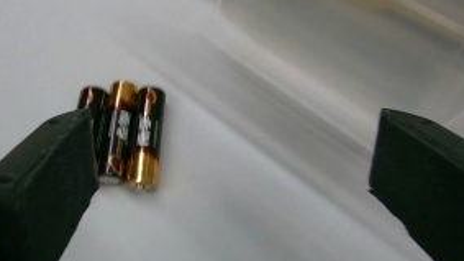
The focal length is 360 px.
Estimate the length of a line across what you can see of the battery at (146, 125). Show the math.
Real size ≈ 5.0 cm
Opposite edges: (141, 189), (150, 86)
Apparent size = sqrt((150 - 141)^2 + (189 - 86)^2) = 103 px
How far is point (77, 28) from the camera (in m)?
0.209
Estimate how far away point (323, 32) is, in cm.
20.7
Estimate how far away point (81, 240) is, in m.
0.149
